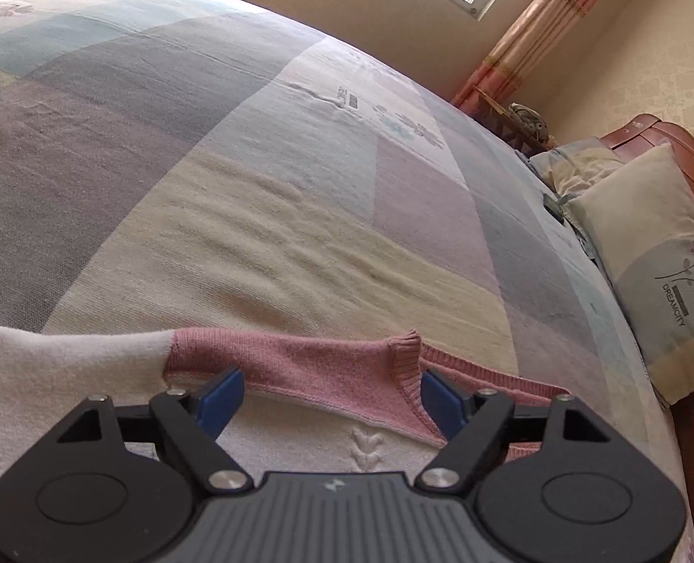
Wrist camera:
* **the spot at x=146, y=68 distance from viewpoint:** 0.32 meters.
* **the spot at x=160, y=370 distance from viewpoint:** 0.15 meters.
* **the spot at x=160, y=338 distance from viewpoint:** 0.16 meters.
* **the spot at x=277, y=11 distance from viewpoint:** 1.68 meters.
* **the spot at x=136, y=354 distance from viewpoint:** 0.15 meters.
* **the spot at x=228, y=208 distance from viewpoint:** 0.25 meters.
